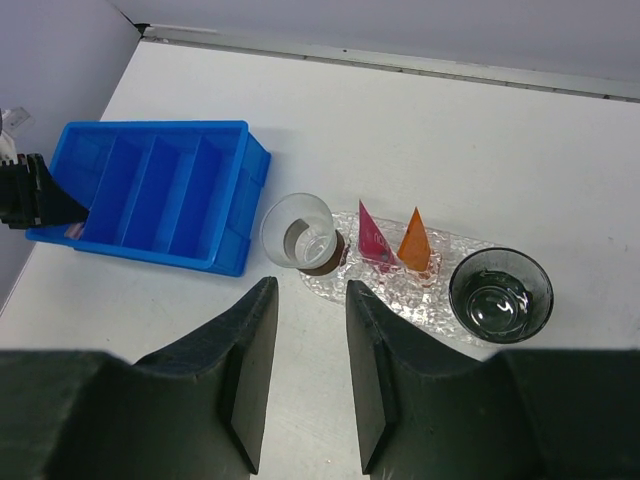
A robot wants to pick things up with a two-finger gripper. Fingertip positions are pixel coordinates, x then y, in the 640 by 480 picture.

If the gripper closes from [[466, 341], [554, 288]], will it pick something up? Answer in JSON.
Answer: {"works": true}

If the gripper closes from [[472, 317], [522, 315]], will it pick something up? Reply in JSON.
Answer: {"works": false, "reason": "too_narrow"}

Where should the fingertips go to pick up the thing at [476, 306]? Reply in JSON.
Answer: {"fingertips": [[445, 315], [552, 317]]}

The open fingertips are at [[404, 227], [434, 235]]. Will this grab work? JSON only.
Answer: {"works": true}

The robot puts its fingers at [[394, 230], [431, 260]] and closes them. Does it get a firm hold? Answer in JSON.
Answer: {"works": true}

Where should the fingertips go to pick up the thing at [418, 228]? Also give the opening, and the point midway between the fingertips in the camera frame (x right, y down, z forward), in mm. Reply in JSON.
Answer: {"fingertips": [[398, 237], [432, 248]], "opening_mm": 33, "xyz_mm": [88, 4, 359]}

